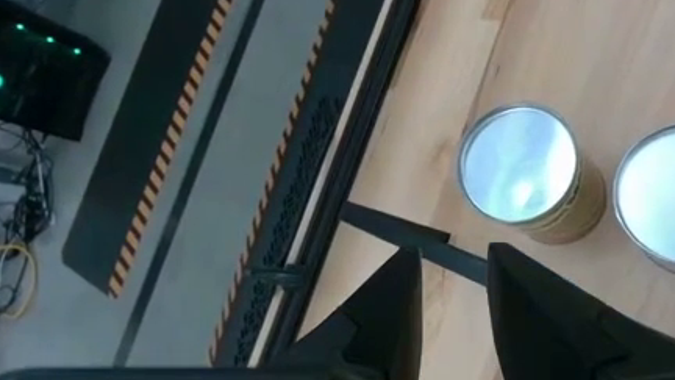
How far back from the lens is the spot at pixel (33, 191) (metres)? 2.51 m.
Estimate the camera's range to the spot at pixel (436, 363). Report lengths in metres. 0.41 m.
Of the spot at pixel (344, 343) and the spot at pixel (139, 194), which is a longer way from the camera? The spot at pixel (139, 194).
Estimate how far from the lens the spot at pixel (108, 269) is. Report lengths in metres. 2.12 m.
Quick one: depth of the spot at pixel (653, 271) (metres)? 0.29 m.
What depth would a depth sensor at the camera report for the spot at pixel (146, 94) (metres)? 2.25 m.
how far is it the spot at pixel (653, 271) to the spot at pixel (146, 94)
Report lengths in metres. 2.24 m.
